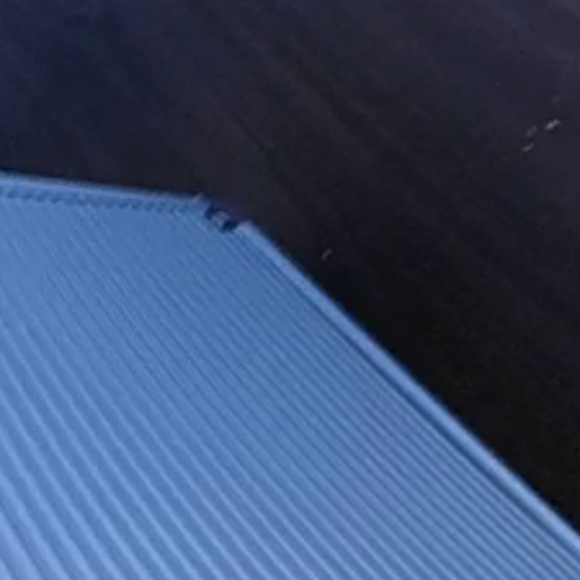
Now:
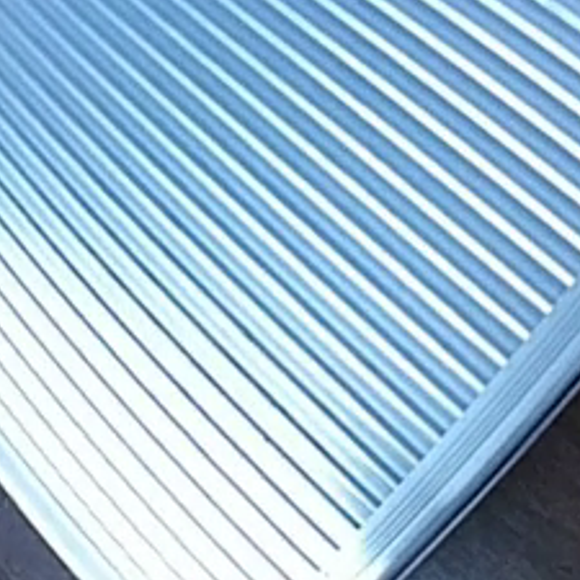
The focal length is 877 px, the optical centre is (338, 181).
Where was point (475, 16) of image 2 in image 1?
out of view
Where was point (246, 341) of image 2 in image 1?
out of view
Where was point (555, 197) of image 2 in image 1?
out of view
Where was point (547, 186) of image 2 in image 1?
out of view
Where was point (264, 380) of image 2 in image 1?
out of view
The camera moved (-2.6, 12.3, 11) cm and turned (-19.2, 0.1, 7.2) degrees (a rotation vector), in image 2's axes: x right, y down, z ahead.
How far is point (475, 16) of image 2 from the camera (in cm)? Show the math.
In image 1: out of view, so can't triangulate
Depth ~ 12.6 cm
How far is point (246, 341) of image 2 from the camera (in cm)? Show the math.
In image 1: out of view, so can't triangulate
Depth ~ 13.2 cm
